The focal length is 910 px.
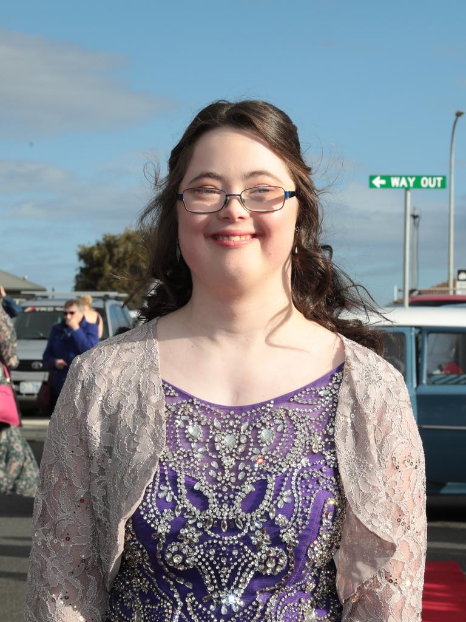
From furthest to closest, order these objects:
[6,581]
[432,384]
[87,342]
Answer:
[87,342], [432,384], [6,581]

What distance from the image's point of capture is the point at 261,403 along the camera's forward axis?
82.7 inches

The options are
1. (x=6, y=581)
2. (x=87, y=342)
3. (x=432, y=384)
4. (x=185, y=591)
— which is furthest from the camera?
(x=87, y=342)

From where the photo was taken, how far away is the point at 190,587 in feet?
6.48

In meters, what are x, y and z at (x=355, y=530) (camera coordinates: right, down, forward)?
(0.27, 0.49, 2.04)

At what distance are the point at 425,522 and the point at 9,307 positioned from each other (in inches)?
335

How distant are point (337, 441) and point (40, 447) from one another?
10.3m

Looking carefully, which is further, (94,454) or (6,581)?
(6,581)

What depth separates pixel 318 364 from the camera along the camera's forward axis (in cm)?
221

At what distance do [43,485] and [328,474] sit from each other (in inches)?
26.4

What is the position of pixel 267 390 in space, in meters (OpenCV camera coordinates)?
(0.08, 0.18, 2.13)

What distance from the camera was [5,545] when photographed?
6.94m

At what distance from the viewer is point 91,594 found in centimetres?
211

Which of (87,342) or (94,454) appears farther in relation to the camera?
(87,342)

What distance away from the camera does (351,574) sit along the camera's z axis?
204 centimetres

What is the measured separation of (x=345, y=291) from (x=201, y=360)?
63 centimetres

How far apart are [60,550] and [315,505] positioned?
0.60 metres

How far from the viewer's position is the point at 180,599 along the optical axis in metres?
1.98

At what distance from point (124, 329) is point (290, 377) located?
2.14 ft

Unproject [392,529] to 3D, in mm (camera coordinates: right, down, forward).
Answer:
(359, 492, 2047)

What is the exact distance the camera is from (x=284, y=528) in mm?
1966

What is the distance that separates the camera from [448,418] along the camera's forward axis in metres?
7.57

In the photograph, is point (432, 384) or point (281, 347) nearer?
point (281, 347)
